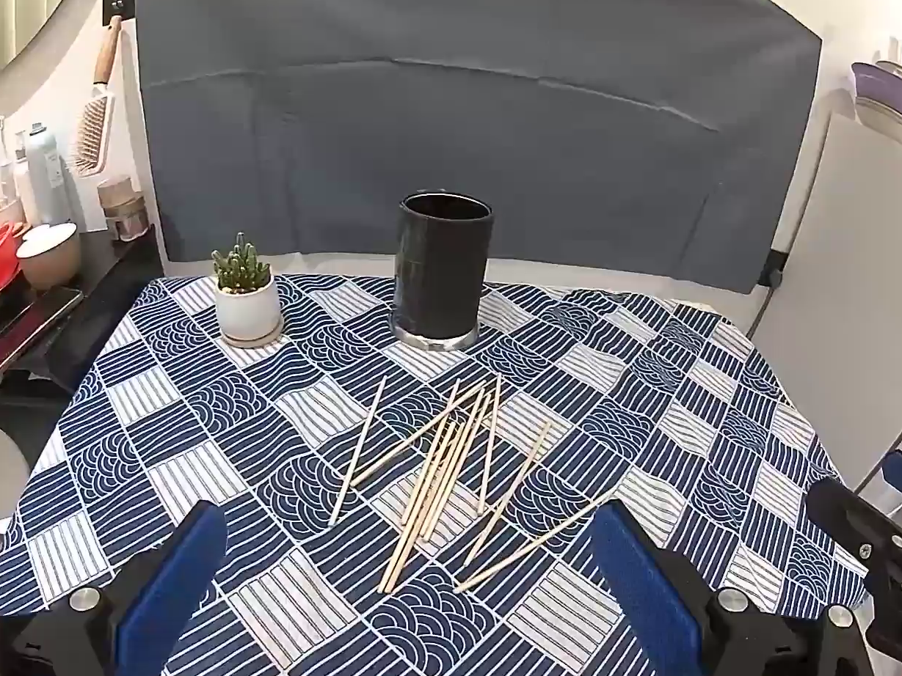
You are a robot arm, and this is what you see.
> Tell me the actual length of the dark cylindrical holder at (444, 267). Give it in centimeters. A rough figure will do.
It comes to about 19 centimeters.
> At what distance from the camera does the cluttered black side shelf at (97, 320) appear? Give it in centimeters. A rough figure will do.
I'd say 50 centimeters.
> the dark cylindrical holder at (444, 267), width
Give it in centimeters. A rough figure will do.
Around 10 centimeters, I'd say.
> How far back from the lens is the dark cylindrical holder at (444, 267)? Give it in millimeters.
Approximately 472 millimeters.
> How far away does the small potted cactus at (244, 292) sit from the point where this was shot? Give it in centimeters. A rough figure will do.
I'd say 48 centimeters.
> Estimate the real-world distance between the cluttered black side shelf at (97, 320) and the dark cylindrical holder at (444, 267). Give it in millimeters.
Roughly 453 millimeters in a straight line.
